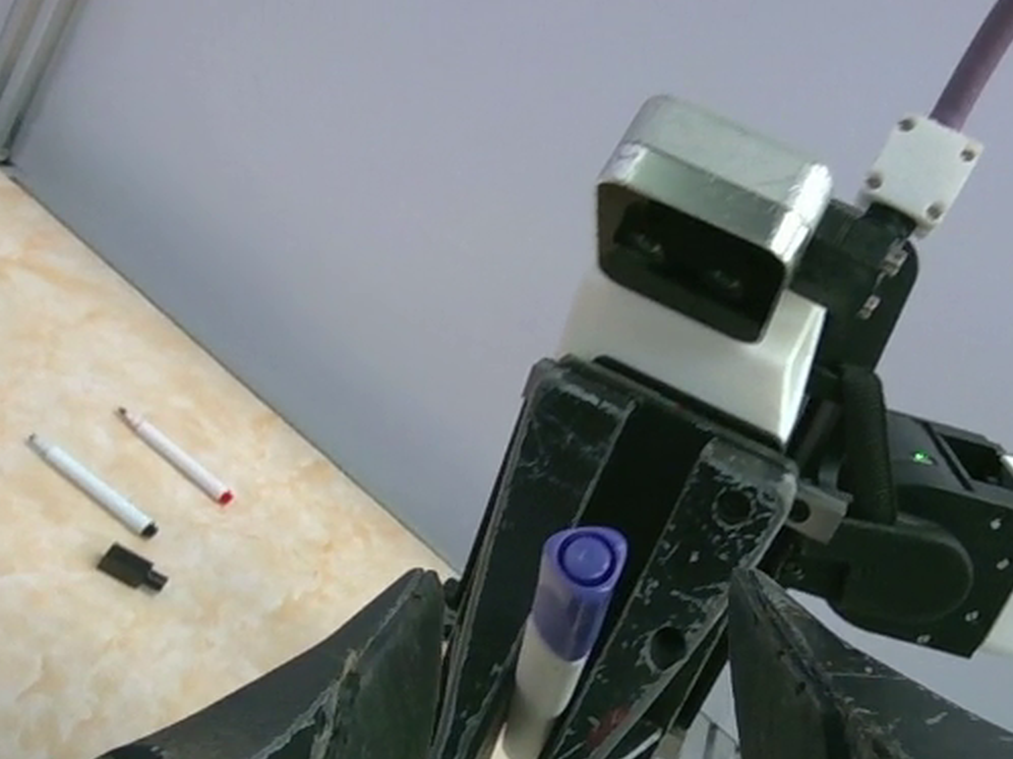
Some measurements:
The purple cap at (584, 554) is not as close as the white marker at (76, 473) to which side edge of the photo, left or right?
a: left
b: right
a
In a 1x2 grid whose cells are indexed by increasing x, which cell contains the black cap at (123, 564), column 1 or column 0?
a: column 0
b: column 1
a
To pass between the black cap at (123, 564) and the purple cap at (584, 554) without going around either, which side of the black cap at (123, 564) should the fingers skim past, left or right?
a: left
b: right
b
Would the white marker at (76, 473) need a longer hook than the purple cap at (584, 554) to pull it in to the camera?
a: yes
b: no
a
